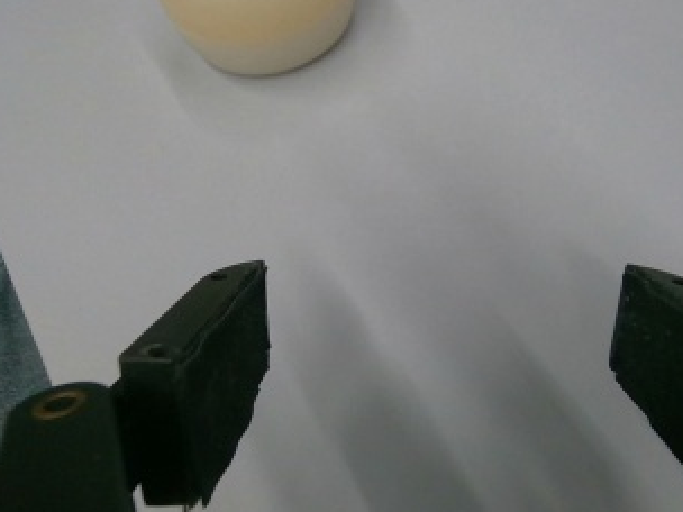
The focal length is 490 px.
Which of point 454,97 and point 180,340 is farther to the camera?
point 454,97

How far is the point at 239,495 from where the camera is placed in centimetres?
11.9

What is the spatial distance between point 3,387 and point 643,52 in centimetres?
29.7

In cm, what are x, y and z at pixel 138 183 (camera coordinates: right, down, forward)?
(-6.4, -2.3, 16.3)

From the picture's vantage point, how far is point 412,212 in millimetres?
143

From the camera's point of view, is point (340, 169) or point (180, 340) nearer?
point (180, 340)

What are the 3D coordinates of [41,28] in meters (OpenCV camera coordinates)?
(-0.116, -0.089, 0.202)

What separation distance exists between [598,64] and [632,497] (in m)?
0.131

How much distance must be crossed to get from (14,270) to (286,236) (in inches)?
3.27

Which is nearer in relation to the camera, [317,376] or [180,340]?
[180,340]

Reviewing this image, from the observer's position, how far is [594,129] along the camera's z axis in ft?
0.473

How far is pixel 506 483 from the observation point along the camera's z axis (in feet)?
0.359

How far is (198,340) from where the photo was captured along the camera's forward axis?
6.7 centimetres

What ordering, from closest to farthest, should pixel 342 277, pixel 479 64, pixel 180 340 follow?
pixel 180 340 → pixel 342 277 → pixel 479 64

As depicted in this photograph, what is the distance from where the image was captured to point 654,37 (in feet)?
0.509

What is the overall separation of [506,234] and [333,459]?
0.075m

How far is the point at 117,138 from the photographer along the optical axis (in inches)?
6.78

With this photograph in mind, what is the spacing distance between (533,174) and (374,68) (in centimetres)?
6.7

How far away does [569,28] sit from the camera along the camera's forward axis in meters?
0.162

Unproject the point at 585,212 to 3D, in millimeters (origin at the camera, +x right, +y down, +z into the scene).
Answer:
(70, -13, 134)

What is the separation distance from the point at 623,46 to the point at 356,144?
9.8 cm

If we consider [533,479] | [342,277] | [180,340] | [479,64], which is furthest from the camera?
[479,64]

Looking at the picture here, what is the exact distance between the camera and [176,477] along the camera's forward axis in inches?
2.53
